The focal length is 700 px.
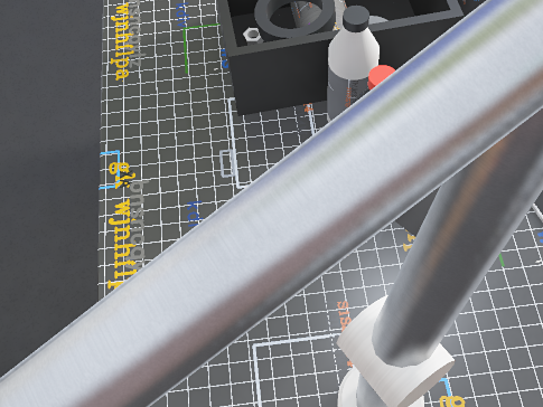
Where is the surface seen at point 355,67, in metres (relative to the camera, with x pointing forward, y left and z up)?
(0.824, -0.099, 0.161)

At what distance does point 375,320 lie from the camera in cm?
57.5

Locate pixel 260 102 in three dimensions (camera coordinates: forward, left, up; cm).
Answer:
(94.8, 1.5, 13.8)

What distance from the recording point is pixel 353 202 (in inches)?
11.33

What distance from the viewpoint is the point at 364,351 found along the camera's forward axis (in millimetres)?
574

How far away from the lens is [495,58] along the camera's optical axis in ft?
0.92

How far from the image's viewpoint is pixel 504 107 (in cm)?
28.6

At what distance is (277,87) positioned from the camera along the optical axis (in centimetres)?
92.9

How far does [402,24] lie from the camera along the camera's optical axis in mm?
873

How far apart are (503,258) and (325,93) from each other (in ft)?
1.06

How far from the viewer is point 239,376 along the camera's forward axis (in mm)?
780

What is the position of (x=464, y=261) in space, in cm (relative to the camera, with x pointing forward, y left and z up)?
(43.3, -11.9, -3.6)

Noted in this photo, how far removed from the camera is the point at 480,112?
285 mm
